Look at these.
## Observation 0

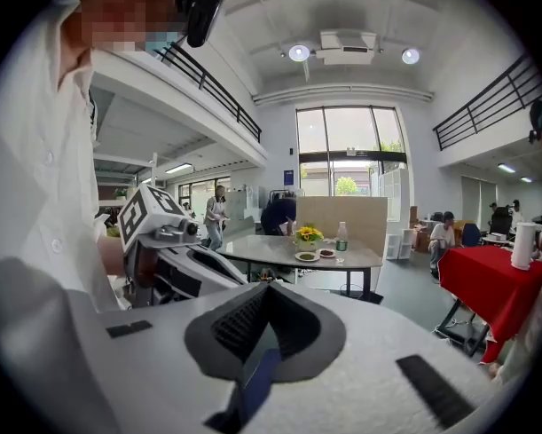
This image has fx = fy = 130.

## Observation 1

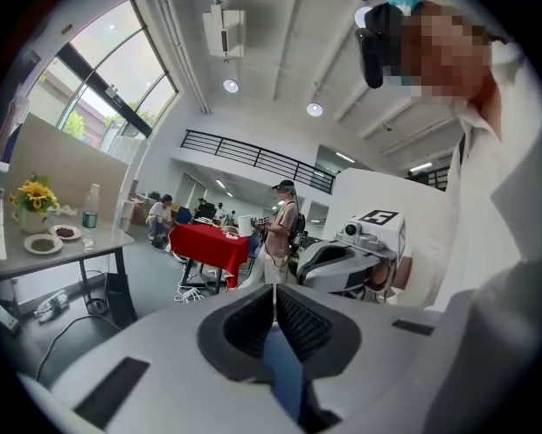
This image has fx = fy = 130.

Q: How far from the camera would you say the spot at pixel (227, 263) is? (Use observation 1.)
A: The spot at pixel (227, 263) lies at roughly 1.23 m from the camera.
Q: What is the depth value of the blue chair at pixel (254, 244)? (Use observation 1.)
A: Relative to the camera, the blue chair at pixel (254, 244) sits at a depth of 2.60 m.
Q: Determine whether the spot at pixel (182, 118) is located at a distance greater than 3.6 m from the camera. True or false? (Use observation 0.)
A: False.
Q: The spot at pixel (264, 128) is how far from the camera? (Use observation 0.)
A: The z-distance from the camera to the spot at pixel (264, 128) is 4.05 m.
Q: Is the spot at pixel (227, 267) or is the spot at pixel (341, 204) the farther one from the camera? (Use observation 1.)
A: As for the spot at pixel (227, 267) and the spot at pixel (341, 204), the farther away is the spot at pixel (341, 204).
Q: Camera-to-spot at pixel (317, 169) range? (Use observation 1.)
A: The estimated depth of the spot at pixel (317, 169) from the camera is 4.71 m.
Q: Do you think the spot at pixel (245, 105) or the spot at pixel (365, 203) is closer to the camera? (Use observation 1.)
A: Of the spot at pixel (245, 105) and the spot at pixel (365, 203), the camera is closer to the spot at pixel (365, 203).
